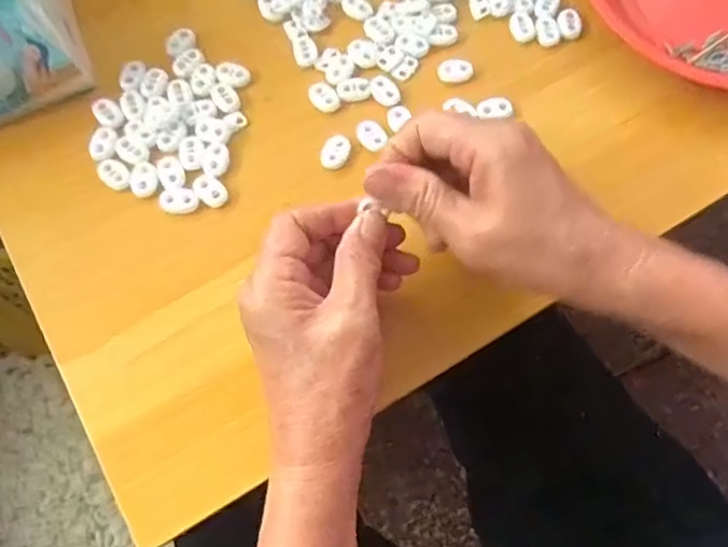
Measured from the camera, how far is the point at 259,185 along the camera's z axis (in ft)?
1.235

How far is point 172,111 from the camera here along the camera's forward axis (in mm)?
386

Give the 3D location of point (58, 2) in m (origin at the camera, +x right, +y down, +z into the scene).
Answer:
(-0.192, -0.170, 0.387)

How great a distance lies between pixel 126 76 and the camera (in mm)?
397

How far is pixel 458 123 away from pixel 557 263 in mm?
78

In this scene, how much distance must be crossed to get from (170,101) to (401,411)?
0.570 meters

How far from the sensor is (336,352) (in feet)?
0.891

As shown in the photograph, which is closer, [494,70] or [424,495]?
[494,70]

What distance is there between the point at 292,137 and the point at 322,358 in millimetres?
172

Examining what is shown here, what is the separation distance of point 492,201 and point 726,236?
839 millimetres

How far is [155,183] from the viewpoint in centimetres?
37.2

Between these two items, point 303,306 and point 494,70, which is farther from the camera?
point 494,70

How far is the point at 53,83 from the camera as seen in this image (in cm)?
37.4

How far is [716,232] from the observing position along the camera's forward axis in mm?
953

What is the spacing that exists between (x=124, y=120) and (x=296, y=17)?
13.3cm

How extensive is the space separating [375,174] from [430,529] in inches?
24.95

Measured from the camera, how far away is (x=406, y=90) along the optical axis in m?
0.400

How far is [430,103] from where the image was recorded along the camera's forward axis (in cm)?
39.6

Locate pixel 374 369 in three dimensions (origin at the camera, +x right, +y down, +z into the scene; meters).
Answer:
(0.005, 0.044, 0.281)

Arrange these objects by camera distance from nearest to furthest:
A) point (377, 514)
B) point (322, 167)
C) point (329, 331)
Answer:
point (329, 331) → point (322, 167) → point (377, 514)

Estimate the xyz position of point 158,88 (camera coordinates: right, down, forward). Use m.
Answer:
(-0.131, -0.118, 0.394)

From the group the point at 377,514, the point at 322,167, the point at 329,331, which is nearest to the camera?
the point at 329,331

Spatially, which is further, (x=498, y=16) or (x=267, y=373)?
(x=498, y=16)
